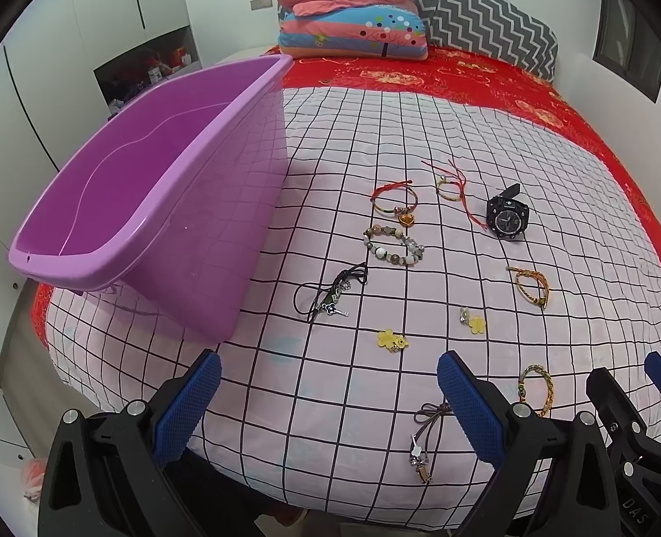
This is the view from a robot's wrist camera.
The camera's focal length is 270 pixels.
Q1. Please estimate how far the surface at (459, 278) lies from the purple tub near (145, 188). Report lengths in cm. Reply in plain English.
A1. Looks like 46.0 centimetres.

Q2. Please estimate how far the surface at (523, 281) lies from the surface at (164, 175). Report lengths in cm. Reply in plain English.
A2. Looks like 38.0 centimetres.

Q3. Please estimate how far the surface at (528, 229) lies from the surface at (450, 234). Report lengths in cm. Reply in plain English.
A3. Looks like 14.8 centimetres.

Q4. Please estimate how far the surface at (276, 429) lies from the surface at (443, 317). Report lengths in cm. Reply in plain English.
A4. Looks like 20.5 centimetres.

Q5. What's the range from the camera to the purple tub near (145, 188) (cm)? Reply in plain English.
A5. Somewhere near 33.4 centimetres.

